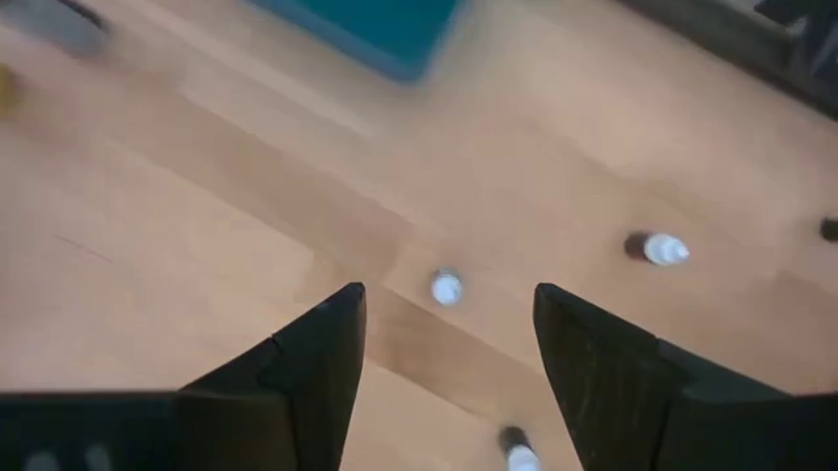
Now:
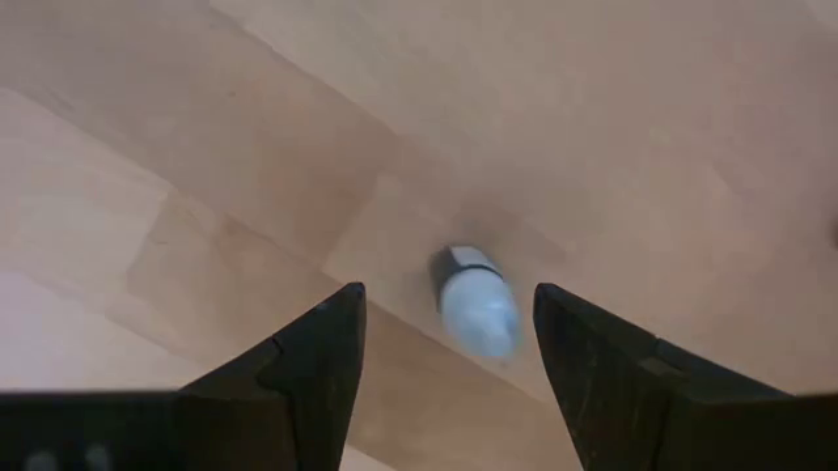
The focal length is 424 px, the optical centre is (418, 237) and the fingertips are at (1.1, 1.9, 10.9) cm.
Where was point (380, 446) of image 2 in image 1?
[418, 376]
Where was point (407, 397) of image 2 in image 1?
[427, 347]
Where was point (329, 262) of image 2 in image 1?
[385, 281]
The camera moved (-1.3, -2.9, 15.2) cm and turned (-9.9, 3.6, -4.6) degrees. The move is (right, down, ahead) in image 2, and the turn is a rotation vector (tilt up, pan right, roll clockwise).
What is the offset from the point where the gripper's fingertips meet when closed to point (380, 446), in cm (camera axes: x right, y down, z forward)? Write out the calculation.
Match in image 1: (418, 376)
Lens distortion: small
With the camera's turn undone = (418, 376) rotated by (9.9, -3.6, 4.6) degrees = (384, 297)
Disparity in y = 297 - 446 = -149 px
Pixels from centre = 297 - 237 = 60 px
Depth = (focal length · move down - pixels from centre · move ahead) / disparity = (424 · (-2.9) - 60 · 15.2) / (-149) = (-1229.6 - 912) / (-149) = -2141.6 / (-149) = 14.4 cm
Right of the camera = (x - centre x) · depth / focal length = (380 - 418) · 14.4 / 424 = -1.3 cm
Down from the camera = (y - centre y) · depth / focal length = (446 - 237) · 14.4 / 424 = 7.1 cm
Offset = (right, down, depth) - fingertips = (-1.3, 7.1, 14.4) - (1.1, 1.9, 10.9) = (-2.4, 5.2, 3.5) cm
Between the fingers? no
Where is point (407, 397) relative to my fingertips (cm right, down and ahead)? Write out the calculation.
Match in image 1: (427, 347)
Lens distortion: small
With the camera's turn undone = (427, 347) rotated by (9.9, -3.6, 4.6) degrees = (395, 271)
Disparity in y = 271 - 397 = -126 px
Pixels from centre = 271 - 237 = 34 px
Depth = (focal length · move down - pixels from centre · move ahead) / disparity = (424 · (-2.9) - 34 · 15.2) / (-126) = (-1229.6 - 516.8) / (-126) = -1746.4 / (-126) = 13.9 cm
Right of the camera = (x - centre x) · depth / focal length = (407 - 418) · 13.9 / 424 = -0.4 cm
Down from the camera = (y - centre y) · depth / focal length = (397 - 237) · 13.9 / 424 = 5.2 cm
Offset = (right, down, depth) - fingertips = (-0.4, 5.2, 13.9) - (1.1, 1.9, 10.9) = (-1.5, 3.3, 3.0) cm
Between the fingers? no
